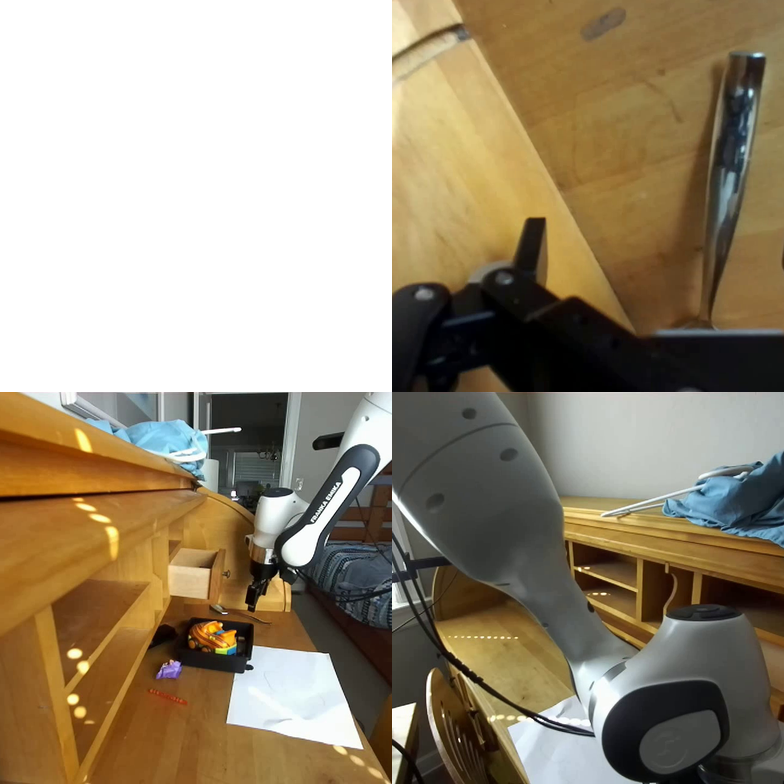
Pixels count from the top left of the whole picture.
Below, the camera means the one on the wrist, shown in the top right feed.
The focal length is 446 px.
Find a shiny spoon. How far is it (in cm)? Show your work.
Position in the image: (728, 179)
Endpoints: (708, 185), (744, 191)
Span in the image = √((744 - 708)² + (191 - 185)²) = 36 px
Real span ≈ 1.5 cm
Distance from the camera = focal length × real span / span in the image = 446 × 1.5 / 36 = 18.6 cm
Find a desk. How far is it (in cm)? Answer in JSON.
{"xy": [618, 106], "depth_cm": 19.6}
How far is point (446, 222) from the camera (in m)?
0.16
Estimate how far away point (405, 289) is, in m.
0.11
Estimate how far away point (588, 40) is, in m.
0.19
